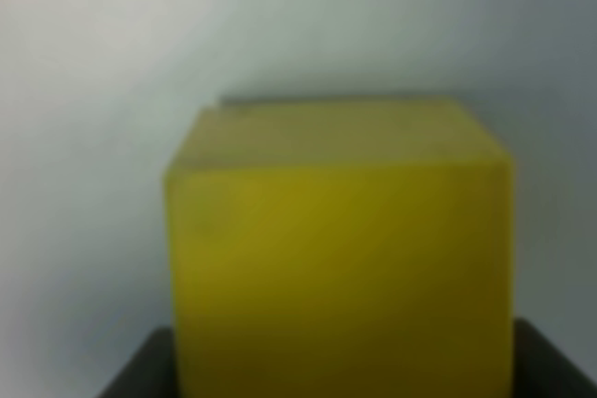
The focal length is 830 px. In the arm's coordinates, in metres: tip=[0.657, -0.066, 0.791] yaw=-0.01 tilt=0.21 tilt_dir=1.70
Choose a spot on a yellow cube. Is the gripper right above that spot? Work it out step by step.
Yellow cube: at (342, 286)
Where the gripper would land: (322, 369)
Offset right in the picture ≈ 0.002 m
Offset up in the picture ≈ 0.017 m
Picture right, in the arm's axes = (cos(yaw), sin(yaw)) = (cos(-0.01), sin(-0.01)) = (1.000, -0.010)
Picture up, in the arm's axes = (-sin(yaw), cos(yaw)) = (0.010, 1.000)
Move = offset right × picture right + offset up × picture up = 0.002 × (1.000, -0.010) + 0.017 × (0.010, 1.000) = (0.002, 0.017) m
Target = tip + move = (0.657, -0.066) + (0.002, 0.017) = (0.659, -0.049) m
Length of the move = √(0.002² + 0.017²) = 0.017 m
Lined up (within 0.02 m)? 0.017 < 0.02, so yes
